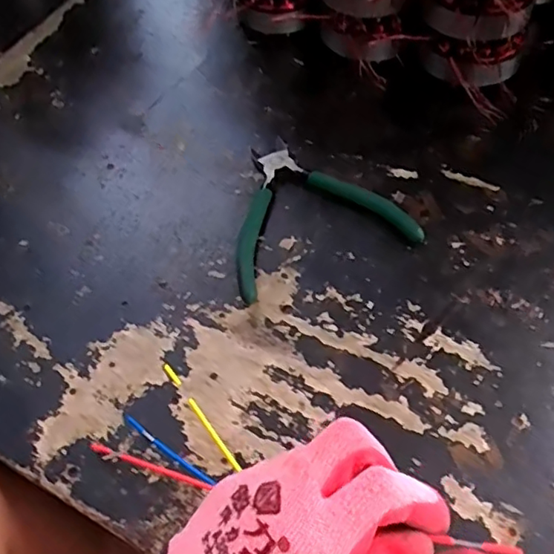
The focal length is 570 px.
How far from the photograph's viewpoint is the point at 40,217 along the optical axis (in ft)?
1.455

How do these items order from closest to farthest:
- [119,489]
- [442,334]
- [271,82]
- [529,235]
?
[119,489], [442,334], [529,235], [271,82]

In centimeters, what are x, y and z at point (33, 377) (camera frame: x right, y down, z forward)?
(-15.6, 6.5, 36.7)

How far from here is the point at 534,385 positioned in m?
0.342

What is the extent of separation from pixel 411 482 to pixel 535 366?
162 millimetres

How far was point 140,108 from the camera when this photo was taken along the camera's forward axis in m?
0.506

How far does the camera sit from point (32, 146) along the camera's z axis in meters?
0.495

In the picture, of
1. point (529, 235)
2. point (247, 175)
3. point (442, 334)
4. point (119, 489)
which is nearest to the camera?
point (119, 489)

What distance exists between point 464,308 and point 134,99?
34.0cm

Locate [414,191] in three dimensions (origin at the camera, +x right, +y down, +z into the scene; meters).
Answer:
(0.105, -0.065, 0.436)

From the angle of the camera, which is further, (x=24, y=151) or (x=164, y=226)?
(x=24, y=151)

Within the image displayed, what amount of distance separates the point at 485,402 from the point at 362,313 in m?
0.093

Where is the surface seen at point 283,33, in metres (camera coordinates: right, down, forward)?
(0.006, -0.234, 0.548)

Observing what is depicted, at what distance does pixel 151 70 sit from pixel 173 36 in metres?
0.053

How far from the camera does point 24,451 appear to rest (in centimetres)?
33.6

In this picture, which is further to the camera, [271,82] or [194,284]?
[271,82]

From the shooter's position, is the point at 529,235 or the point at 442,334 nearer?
the point at 442,334

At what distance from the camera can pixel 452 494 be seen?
1.014 feet

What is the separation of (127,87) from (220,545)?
0.432 metres

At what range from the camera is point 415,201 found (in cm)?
43.0

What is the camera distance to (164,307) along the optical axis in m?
0.392

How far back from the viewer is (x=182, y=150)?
47.5 centimetres
